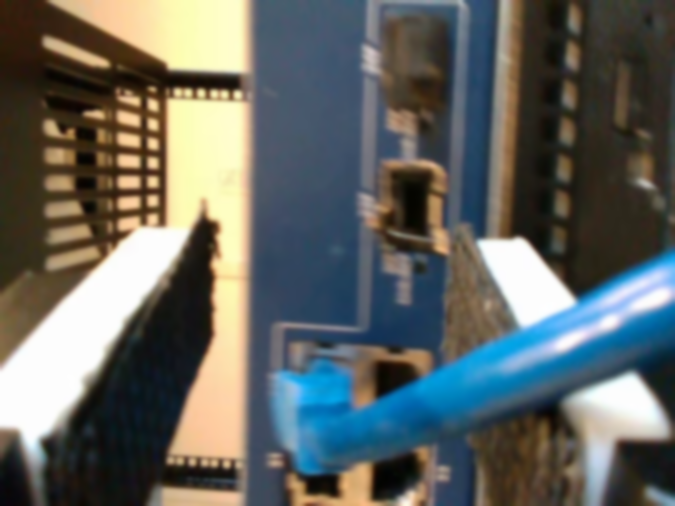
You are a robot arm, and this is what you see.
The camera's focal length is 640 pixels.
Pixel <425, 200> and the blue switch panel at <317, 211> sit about 2.1 cm from each other.
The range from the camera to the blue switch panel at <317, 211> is 12.7 cm.
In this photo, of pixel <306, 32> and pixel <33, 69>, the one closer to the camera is pixel <306, 32>.
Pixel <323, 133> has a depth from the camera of 12.6 cm.
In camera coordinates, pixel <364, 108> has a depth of 12.6 cm.
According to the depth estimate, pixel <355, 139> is 12.6 cm from the camera.
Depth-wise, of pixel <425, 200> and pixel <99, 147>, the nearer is pixel <425, 200>.
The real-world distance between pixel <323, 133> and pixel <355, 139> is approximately 0.7 cm.
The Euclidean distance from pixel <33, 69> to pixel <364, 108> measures 29.8 cm.
